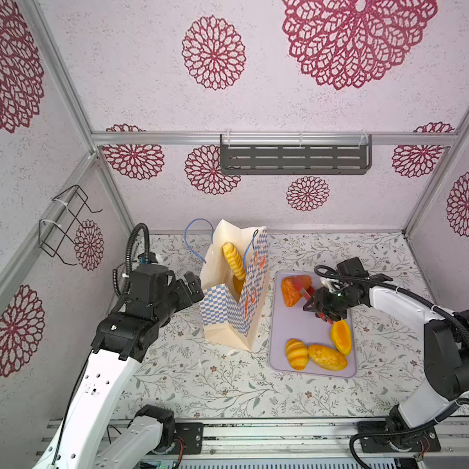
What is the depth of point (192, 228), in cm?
76.7
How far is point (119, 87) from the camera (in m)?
0.85
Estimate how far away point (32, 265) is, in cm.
68.4
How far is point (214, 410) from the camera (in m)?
0.80
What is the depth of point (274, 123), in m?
0.93
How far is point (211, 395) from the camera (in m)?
0.83
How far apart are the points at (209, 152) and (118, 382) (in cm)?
79.5
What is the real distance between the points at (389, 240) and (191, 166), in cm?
84.9
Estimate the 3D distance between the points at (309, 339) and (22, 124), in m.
0.95
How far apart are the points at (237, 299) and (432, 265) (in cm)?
86.0
